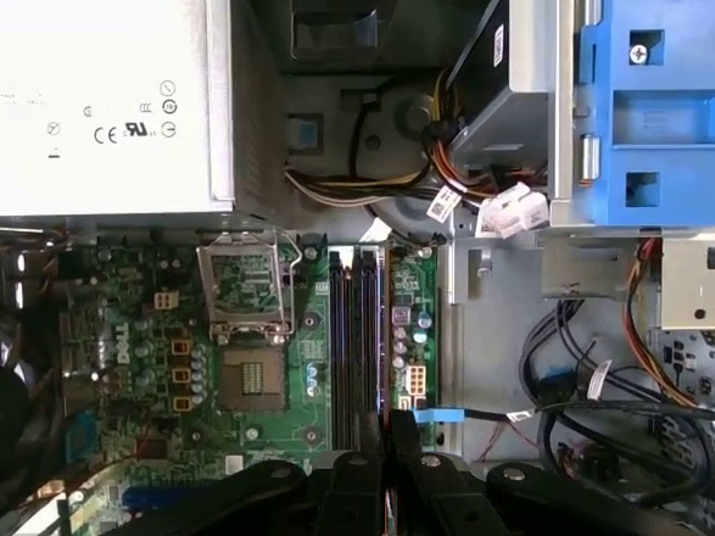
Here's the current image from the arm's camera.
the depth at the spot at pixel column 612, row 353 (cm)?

Somewhere near 32.5 cm.

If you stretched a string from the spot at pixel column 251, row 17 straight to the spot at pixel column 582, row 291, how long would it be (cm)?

21.3 cm

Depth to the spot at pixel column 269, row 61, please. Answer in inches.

Depth: 9.6 in.

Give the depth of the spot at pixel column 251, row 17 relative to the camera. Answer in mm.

Maybe 195 mm.

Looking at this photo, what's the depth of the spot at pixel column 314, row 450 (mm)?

Its depth is about 311 mm.

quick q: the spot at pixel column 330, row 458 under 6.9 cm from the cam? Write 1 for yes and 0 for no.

0

